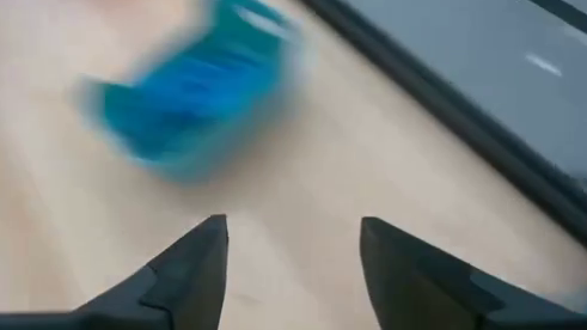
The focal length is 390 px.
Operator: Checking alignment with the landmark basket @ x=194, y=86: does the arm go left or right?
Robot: Left
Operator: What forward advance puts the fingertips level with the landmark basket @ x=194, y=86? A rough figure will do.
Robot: 21 cm
